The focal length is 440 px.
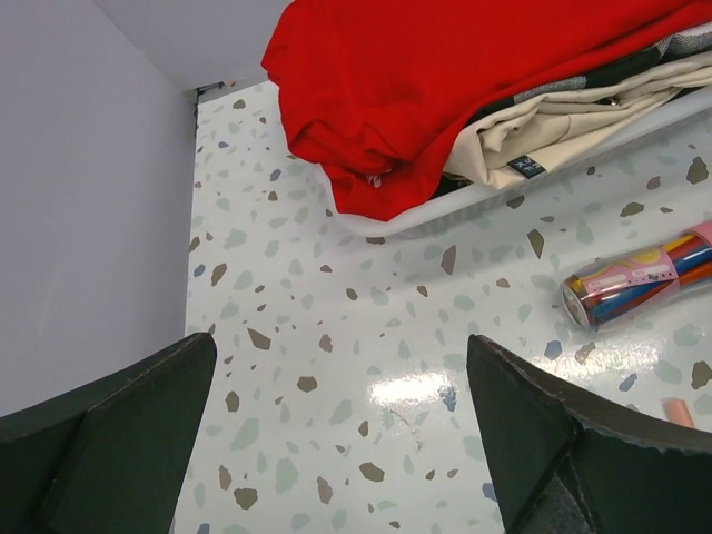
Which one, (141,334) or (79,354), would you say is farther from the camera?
(141,334)

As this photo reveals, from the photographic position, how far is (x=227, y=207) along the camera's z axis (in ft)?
1.587

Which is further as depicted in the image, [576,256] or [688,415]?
[576,256]

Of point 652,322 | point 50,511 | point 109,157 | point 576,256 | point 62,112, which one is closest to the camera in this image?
point 50,511

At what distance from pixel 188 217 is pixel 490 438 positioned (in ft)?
1.628

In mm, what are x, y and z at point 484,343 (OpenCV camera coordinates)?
(36, 22, 130)

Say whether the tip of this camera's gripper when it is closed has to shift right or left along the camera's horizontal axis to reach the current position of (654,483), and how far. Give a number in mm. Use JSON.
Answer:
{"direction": "right", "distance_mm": 46}

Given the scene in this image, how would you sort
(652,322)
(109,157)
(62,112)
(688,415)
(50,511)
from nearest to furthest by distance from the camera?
(50,511) → (688,415) → (652,322) → (62,112) → (109,157)

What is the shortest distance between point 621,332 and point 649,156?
15.5 centimetres

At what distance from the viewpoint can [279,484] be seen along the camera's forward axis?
362mm

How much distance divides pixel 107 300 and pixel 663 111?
1.524 feet

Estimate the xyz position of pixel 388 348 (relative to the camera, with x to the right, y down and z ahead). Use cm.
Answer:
(2.2, 6.7, 37.4)

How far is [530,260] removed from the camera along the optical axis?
1.190 feet

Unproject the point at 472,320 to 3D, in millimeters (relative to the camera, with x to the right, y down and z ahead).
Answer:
(91, 42, 360)

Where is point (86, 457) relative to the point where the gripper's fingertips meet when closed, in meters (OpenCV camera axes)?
(-0.042, 0.009, -0.071)

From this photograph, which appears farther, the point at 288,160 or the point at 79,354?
the point at 288,160

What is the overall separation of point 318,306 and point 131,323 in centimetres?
18.9

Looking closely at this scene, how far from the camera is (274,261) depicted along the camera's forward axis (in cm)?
44.0

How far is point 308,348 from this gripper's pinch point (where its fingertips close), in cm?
25.6

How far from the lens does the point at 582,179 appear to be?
372mm

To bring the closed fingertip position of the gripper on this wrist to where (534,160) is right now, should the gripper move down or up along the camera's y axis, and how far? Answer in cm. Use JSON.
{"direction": "up", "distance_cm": 9.2}

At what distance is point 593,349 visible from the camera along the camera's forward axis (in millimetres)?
325

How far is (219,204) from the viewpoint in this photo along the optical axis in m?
0.489

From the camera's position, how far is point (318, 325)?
0.401 m

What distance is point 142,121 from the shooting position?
1.648 feet

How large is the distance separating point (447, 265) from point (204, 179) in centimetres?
30.8

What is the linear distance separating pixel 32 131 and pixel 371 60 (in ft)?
0.961
